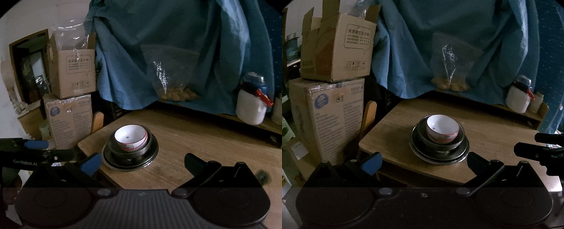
Find the distance between the white bowl at column 442, row 129 and the camera. (Unit: centimeters) A rough figure will do. Just the number.

33

Would you say the dark bowl at column 440, row 148 lies more than 40 cm from where the camera is? Write 1 for yes and 0 for no.

0

The spot at column 400, row 36 or the plate at column 438, row 158, farther from camera?

spot at column 400, row 36

distance camera the spot at column 365, row 112
(Unit: centimeters) A rough figure will do. Just the number.

43

Which of these is closer to the viewer: the spot at column 447, row 22 or the spot at column 502, row 130?

spot at column 447, row 22

Compute the depth of the spot at column 361, row 69 in camera coordinates. (Unit: centimeters) A rough figure will do. Just the number.

37

which is deeper the spot at column 485, row 70 or the spot at column 530, row 84

spot at column 485, row 70

